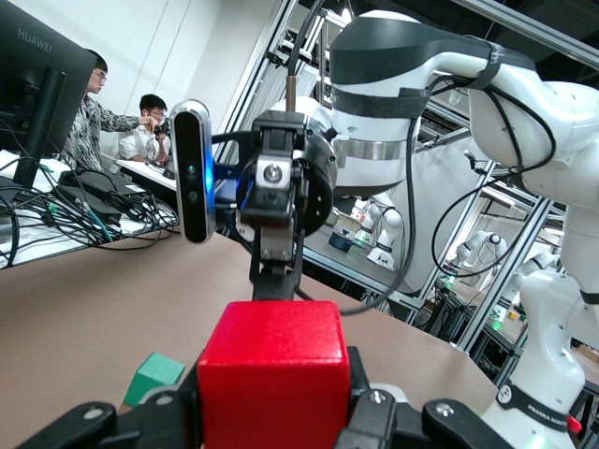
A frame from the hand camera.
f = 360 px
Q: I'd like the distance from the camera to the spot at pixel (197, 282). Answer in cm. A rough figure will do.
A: 94cm
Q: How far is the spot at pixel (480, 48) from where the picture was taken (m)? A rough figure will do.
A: 0.40m
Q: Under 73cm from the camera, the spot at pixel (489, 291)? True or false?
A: False
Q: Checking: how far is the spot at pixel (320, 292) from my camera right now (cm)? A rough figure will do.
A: 142cm
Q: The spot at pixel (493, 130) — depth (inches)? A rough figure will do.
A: 18in
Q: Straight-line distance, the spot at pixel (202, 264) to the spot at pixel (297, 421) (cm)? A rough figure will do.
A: 102cm
